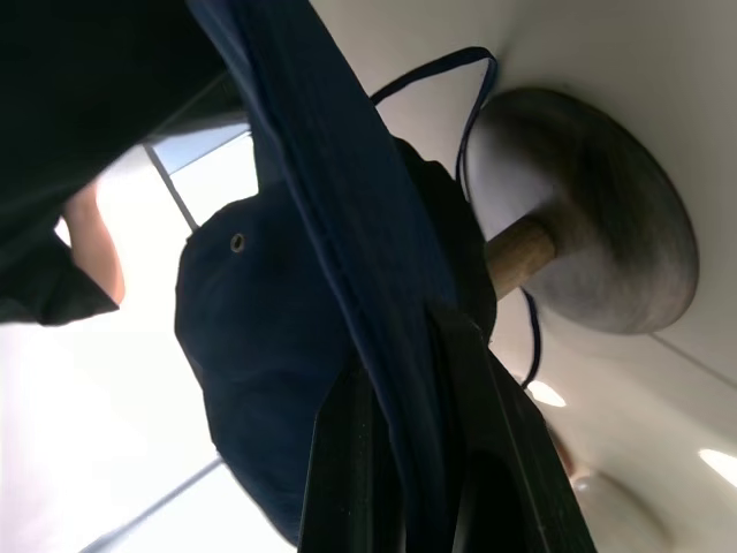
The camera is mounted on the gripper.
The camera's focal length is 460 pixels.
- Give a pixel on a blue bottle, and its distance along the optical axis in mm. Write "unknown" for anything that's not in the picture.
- unknown
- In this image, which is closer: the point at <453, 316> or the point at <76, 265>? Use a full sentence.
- The point at <453, 316> and the point at <76, 265> differ in depth, and the closer of them is the point at <453, 316>.
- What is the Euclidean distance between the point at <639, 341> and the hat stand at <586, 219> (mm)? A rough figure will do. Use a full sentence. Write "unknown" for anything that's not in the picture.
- The estimated distance from the hat stand at <586, 219> to the point at <639, 341> is 74 mm.
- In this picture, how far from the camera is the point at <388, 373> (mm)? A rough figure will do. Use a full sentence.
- The z-distance from the camera to the point at <388, 373> is 63 mm.
